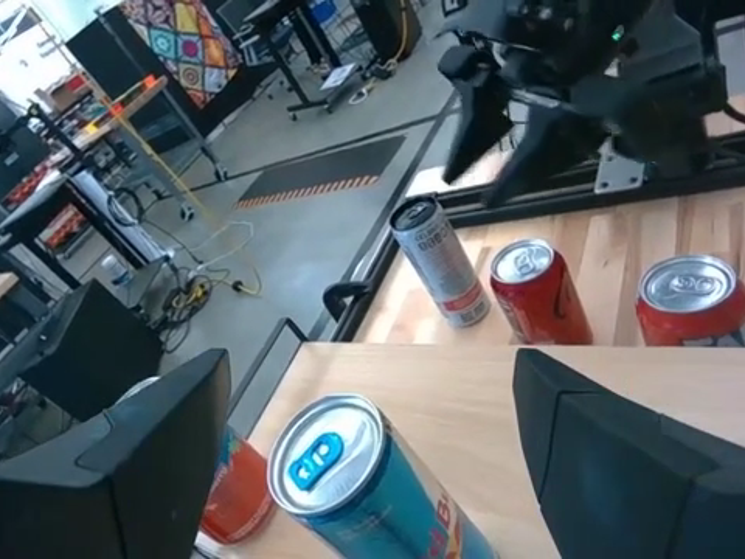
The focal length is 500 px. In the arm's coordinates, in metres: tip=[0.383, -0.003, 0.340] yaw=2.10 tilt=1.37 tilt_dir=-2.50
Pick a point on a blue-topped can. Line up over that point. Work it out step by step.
Blue-topped can: pixel (337, 468)
Going straight down, the gripper lands: below the picture
Gap right in the picture ≈ -0.042 m
Gap up in the picture ≈ 0.036 m
Picture right, in the arm's axes = (cos(yaw), sin(yaw)) = (cos(2.10), sin(2.10)) = (-0.505, 0.863)
Picture up, in the arm's axes = (-sin(yaw), cos(yaw)) = (-0.863, -0.505)
Move = gap right × picture right + gap up × picture up = -0.042 × (-0.505, 0.863) + 0.036 × (-0.863, -0.505) = (-0.010, -0.054) m
Target = tip + move = (0.383, -0.003) + (-0.010, -0.054) = (0.373, -0.057) m
Length of the move = √((-0.010)² + (-0.054)²) = 0.055 m
Lined up before moving (within 0.02 m)? 0.055 ≥ 0.02, so no
